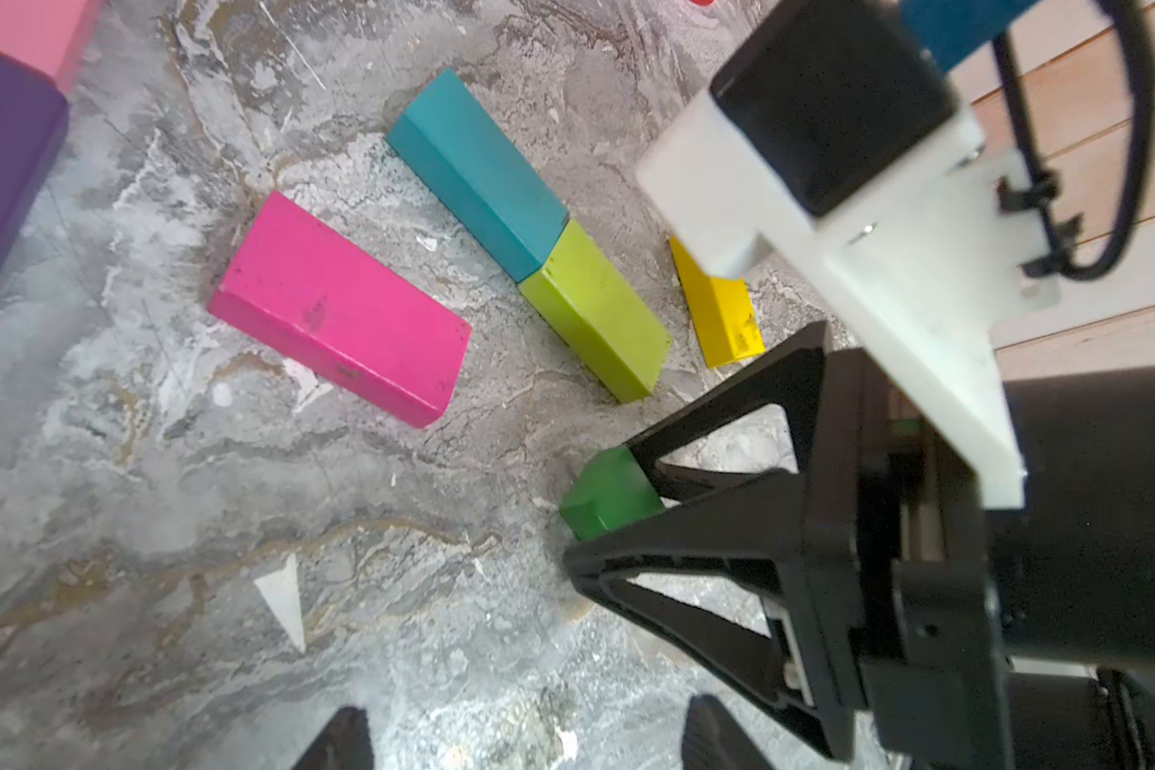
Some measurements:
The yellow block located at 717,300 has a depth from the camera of two hundred fifty-one millimetres.
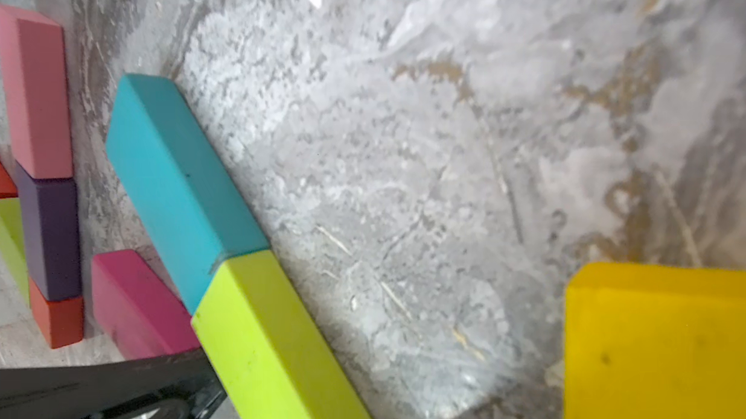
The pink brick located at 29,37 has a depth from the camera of one hundred fifty-eight millimetres.
